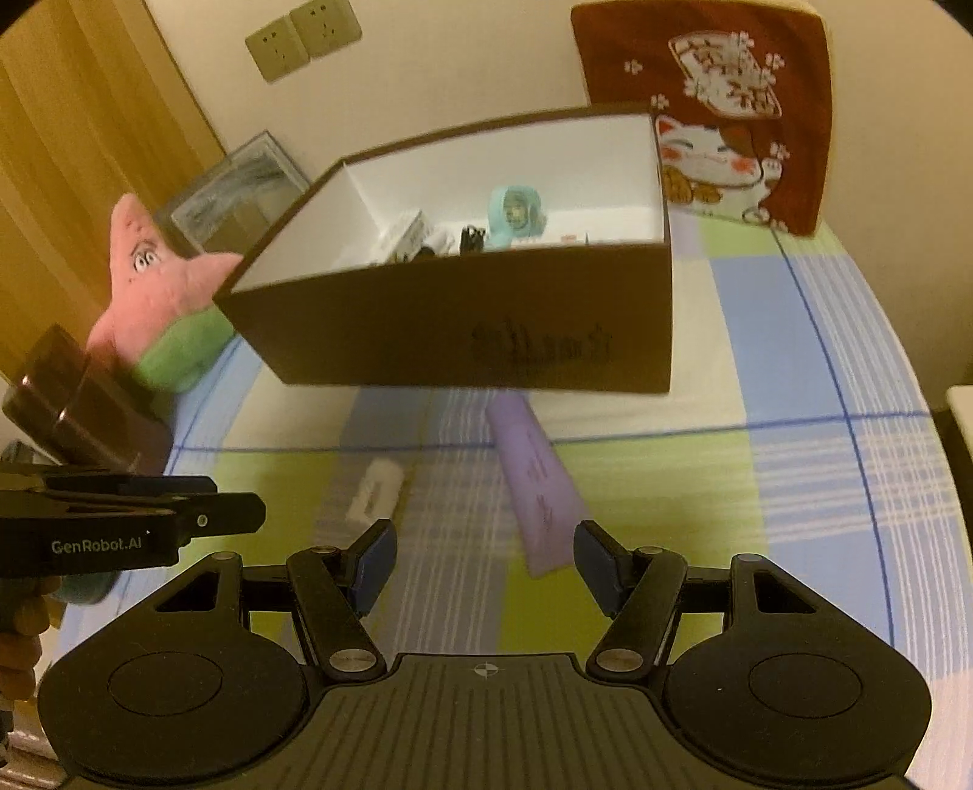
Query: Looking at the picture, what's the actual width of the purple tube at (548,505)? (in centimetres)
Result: ~3.5 cm
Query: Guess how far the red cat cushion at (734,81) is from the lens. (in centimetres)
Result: ~25.2 cm
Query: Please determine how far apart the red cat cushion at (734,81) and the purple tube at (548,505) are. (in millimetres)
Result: ~366 mm
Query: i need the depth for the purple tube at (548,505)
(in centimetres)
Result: ~25.2 cm
